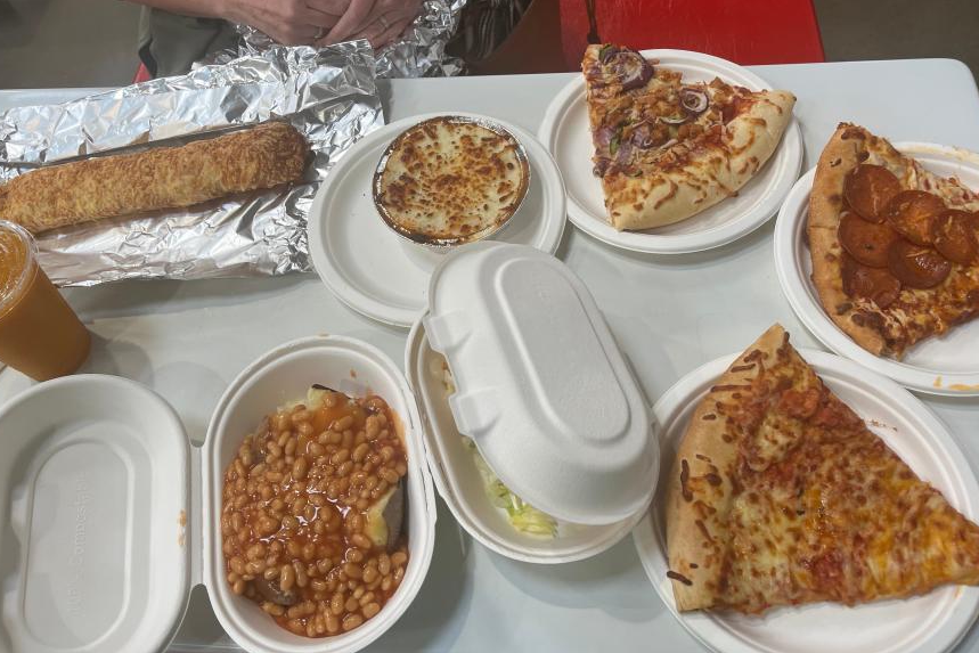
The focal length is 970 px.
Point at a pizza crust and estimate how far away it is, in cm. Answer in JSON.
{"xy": [710, 479], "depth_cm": 63.3}
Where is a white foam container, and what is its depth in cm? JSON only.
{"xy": [531, 401], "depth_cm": 56.9}
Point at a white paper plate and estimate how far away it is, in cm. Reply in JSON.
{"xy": [695, 228], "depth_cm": 80.6}
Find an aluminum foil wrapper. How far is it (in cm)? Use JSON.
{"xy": [418, 34], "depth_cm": 99.4}
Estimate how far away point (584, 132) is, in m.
0.884
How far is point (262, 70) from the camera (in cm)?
95.1
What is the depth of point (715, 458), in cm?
64.0
